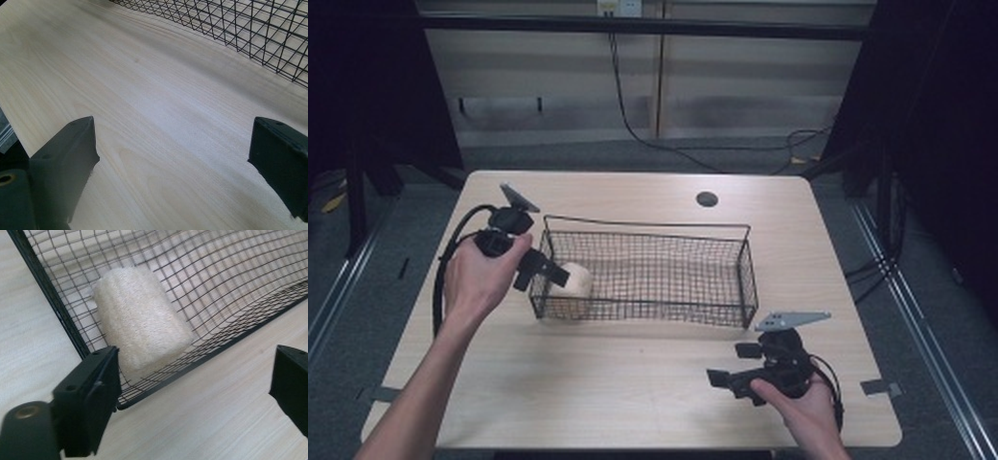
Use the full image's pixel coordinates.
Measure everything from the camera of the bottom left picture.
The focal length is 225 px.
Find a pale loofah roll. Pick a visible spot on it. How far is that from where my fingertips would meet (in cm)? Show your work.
Where the fingertips would meet: at (193, 360), depth ≈ 11.4 cm
Pale loofah roll: at (139, 325), depth ≈ 16.2 cm
Forward = object depth - fingertip depth = 16.2 - 11.4 = 4.8 cm
Right of the fingertips ≈ -3.5 cm
Down from the fingertips ≈ -2.2 cm
Straight-line distance = √(forward² + right² + down²) = √(4.8² + (-3.5)² + (-2.2)²) = 6.3 cm
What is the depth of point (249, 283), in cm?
28.4
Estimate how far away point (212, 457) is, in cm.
24.0
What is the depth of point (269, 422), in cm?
27.0
